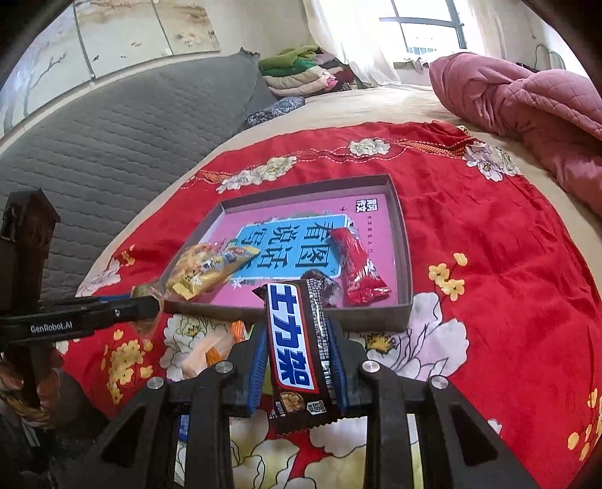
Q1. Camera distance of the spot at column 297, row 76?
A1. The camera is 138.9 cm from the spot at column 297, row 76.

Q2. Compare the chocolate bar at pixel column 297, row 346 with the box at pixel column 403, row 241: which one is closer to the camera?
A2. The nearer one is the chocolate bar.

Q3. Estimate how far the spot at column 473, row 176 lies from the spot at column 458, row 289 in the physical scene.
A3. Estimated: 24.6 cm.

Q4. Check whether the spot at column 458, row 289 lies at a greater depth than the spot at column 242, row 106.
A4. Nope.

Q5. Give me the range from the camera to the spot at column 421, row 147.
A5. I'd say 38.3 cm.

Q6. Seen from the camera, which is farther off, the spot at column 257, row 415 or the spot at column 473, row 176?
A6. The spot at column 473, row 176 is further.

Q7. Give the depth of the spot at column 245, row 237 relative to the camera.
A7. I'd say 34.0 cm.

